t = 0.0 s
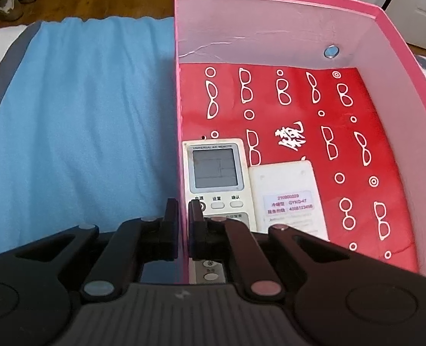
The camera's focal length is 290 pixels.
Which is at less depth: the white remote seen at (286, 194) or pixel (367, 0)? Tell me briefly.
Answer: The white remote seen at (286, 194) is nearer the lens.
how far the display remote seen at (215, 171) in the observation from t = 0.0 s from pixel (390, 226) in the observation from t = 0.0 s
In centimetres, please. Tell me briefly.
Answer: I get 16.4 centimetres.
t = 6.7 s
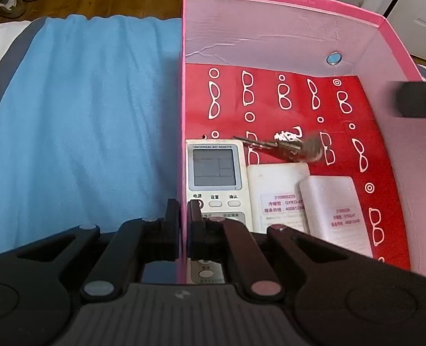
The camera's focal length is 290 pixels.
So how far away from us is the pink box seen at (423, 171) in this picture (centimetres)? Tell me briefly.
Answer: The pink box seen at (423, 171) sits about 19.5 centimetres away.
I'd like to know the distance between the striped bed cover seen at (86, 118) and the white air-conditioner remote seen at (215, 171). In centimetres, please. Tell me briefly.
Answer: Looks like 12.8 centimetres.
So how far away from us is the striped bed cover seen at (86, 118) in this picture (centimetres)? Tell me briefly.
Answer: Roughly 23.9 centimetres from the viewpoint.
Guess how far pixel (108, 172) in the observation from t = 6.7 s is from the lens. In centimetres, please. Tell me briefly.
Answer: It's 22.4 centimetres away.
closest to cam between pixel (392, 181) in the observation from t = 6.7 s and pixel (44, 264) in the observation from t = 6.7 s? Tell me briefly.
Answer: That would be pixel (44, 264) in the observation from t = 6.7 s.
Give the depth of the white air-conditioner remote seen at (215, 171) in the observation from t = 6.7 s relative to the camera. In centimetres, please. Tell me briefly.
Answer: Depth: 22.2 centimetres.
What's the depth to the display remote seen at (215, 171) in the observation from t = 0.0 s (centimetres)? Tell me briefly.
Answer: It's 21.8 centimetres away.
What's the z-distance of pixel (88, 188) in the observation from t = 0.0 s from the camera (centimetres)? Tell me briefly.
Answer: About 21.8 centimetres from the camera.
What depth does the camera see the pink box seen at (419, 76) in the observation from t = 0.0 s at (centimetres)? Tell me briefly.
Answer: Estimated at 18.1 centimetres.
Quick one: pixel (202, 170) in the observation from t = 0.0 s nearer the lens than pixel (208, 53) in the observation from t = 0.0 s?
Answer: Yes.
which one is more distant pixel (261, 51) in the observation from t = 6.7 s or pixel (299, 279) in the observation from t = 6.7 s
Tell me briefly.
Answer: Pixel (261, 51) in the observation from t = 6.7 s, I'd say.
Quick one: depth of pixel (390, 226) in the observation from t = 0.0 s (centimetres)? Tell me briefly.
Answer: Its depth is about 21.3 centimetres.
